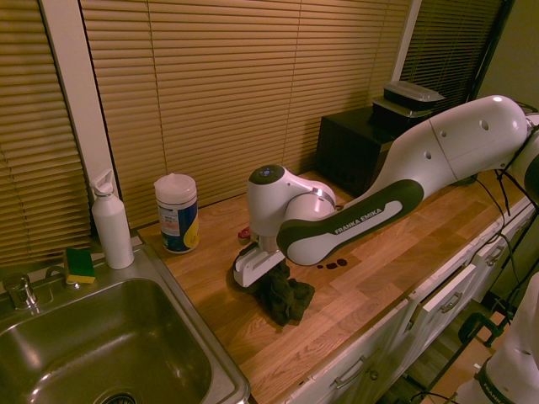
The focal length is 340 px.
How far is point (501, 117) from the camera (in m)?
0.463
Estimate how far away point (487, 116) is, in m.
0.471
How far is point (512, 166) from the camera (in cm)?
52.3
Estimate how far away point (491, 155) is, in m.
0.484
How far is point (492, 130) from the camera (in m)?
0.468
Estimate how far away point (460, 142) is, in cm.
48.5
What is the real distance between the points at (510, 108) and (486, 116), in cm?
3.1
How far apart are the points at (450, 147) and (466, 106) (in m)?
0.067
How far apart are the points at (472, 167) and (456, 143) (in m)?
0.047
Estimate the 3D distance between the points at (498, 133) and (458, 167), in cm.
6.7
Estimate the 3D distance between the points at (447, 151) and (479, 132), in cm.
4.6
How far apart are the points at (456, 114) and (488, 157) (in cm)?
7.7
